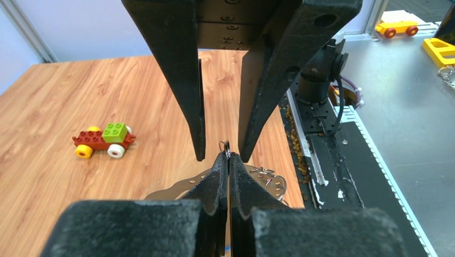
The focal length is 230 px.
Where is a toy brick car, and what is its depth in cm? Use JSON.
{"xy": [112, 140], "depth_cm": 41.8}
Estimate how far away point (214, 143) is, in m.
0.445
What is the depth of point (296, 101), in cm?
49.9
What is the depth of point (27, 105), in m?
0.563
